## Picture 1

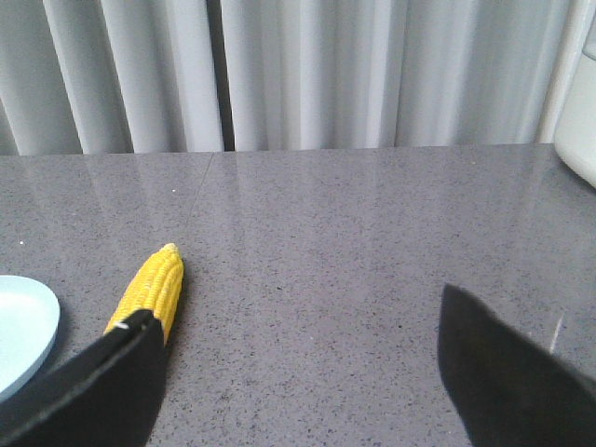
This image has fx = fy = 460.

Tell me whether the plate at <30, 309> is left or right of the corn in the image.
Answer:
Left.
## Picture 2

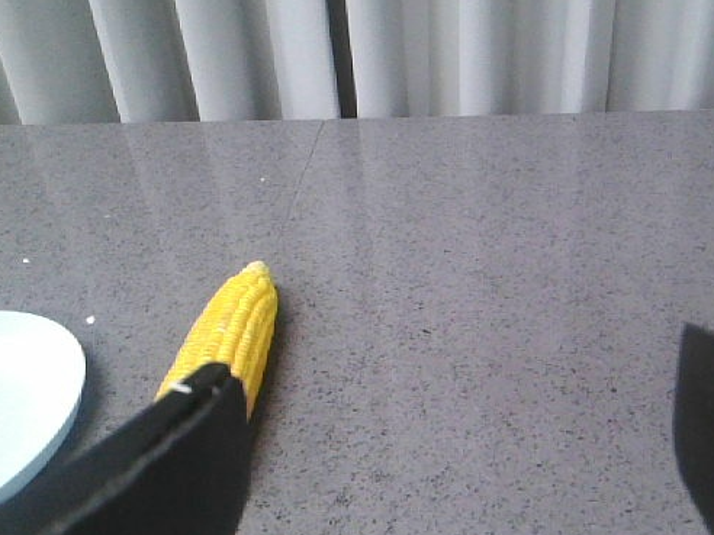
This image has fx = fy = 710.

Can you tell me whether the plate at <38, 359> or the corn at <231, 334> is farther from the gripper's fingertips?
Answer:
The plate.
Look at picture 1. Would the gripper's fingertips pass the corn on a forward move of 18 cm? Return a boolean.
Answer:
False
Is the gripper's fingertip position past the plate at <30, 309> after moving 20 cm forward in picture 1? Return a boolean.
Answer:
False
